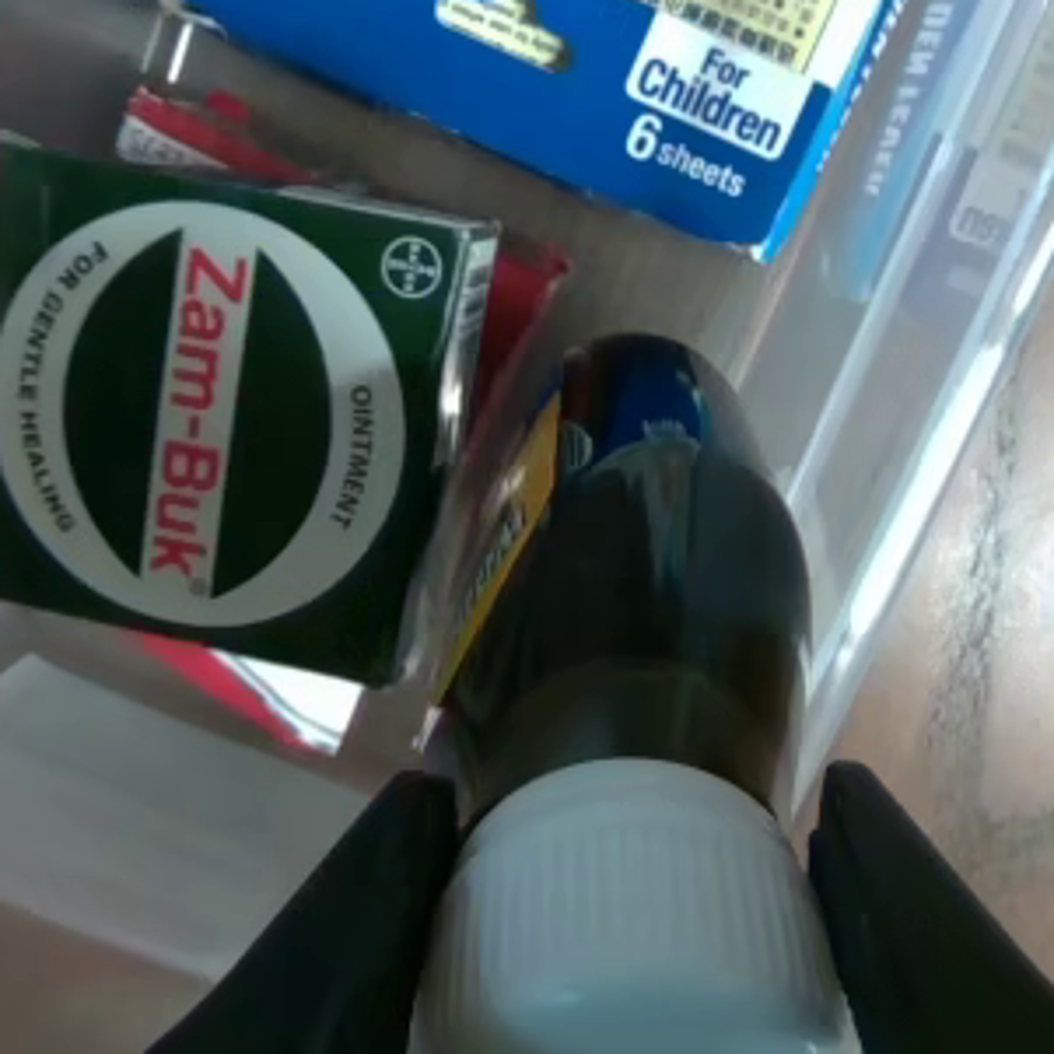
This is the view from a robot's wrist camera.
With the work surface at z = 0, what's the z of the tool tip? around 4.9 in
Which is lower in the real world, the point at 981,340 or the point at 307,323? the point at 981,340
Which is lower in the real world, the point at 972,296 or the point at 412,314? the point at 972,296
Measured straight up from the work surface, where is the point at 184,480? around 2.7 in
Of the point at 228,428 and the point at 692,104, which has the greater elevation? the point at 228,428
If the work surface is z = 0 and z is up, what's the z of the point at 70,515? around 2.7 in
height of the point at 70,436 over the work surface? around 2.6 in
